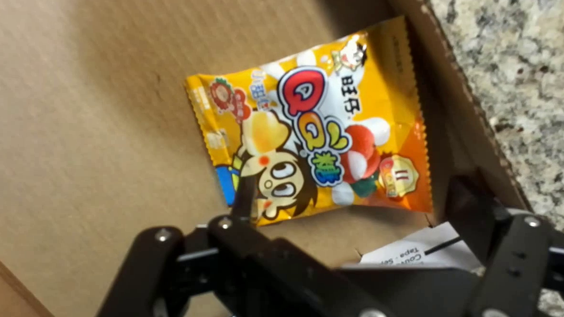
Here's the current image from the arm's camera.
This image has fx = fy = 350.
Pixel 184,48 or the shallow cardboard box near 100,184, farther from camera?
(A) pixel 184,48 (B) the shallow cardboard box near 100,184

(B) the shallow cardboard box near 100,184

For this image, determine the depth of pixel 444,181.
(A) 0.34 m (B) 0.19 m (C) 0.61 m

(B) 0.19 m

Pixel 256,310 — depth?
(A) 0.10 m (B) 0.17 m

(A) 0.10 m

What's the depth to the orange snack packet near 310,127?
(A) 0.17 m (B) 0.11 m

(A) 0.17 m

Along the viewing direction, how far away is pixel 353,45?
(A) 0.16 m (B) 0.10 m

(A) 0.16 m

